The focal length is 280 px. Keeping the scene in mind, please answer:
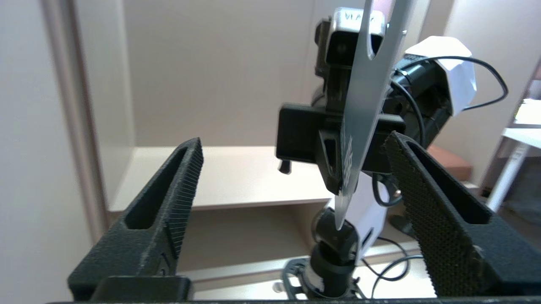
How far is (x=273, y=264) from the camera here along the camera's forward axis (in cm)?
115.6

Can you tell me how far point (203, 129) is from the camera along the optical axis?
1.251 meters

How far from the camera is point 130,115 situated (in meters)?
1.111

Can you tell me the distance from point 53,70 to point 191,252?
825 millimetres

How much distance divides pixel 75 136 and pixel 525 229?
219.3 centimetres

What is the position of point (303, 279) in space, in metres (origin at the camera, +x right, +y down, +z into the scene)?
(0.065, 0.240, 0.530)

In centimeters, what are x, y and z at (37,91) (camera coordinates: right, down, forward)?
(-42.3, -11.7, 50.0)

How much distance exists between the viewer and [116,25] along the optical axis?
938 mm

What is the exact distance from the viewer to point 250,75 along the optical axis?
3.941 ft

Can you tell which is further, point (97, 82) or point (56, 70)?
point (97, 82)

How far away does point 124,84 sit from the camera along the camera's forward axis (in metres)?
1.021

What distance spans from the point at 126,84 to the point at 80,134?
0.467 metres

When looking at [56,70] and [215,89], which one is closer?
[56,70]

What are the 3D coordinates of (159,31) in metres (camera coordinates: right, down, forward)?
(-0.420, -0.470, 1.041)

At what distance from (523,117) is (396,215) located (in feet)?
2.301

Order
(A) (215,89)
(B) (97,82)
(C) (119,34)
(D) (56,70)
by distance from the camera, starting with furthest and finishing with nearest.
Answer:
(A) (215,89)
(C) (119,34)
(B) (97,82)
(D) (56,70)

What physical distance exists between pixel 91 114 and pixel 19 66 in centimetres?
24.2

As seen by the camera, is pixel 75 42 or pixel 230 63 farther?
pixel 230 63

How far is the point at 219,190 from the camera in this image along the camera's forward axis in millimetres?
985

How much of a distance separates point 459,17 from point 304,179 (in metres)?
1.052

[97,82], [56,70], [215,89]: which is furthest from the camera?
[215,89]

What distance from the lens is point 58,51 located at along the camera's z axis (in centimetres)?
57.3

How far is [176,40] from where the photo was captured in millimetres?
1068
